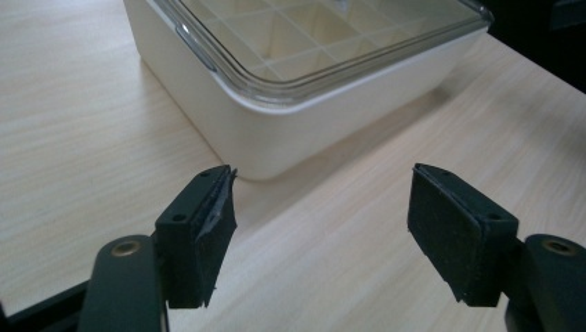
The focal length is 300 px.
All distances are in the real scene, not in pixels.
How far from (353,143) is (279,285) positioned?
13.9 centimetres

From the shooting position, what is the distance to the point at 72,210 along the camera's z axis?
17.7cm

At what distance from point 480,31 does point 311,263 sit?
26.0 cm

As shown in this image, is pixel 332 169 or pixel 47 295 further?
pixel 332 169

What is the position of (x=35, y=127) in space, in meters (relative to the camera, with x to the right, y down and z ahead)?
(-0.175, -0.026, 0.202)

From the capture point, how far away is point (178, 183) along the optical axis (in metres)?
0.203

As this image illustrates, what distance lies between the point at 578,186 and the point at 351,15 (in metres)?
0.294

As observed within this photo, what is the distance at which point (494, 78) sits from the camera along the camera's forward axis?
0.401 metres

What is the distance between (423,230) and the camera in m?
0.092

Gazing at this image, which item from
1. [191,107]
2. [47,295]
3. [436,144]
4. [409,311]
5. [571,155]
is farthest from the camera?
[571,155]

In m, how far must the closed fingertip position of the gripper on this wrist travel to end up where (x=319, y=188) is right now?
0.115

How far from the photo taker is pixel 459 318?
193 mm

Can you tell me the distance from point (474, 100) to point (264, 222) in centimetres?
30.5

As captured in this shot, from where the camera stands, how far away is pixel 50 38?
254mm

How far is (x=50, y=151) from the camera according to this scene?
195mm

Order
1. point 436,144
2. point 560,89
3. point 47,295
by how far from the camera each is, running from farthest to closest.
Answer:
1. point 560,89
2. point 436,144
3. point 47,295

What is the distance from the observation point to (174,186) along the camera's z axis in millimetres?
201

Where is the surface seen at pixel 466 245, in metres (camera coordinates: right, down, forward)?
(0.042, 0.019, 0.072)

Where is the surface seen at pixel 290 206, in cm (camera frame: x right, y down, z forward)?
(-0.2, 2.9, 21.3)

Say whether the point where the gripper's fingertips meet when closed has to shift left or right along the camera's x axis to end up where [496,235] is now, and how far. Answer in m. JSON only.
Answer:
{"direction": "right", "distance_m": 0.036}

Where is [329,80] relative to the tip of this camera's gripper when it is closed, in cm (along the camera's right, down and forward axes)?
(1.1, -5.6, 5.8)

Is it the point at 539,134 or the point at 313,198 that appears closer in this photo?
the point at 313,198

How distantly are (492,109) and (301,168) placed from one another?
265mm

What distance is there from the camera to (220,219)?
85 mm

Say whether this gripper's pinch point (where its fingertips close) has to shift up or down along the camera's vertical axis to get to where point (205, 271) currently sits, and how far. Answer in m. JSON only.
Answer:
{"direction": "down", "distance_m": 0.019}

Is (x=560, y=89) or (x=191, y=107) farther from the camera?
(x=560, y=89)

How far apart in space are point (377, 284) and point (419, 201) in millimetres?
121
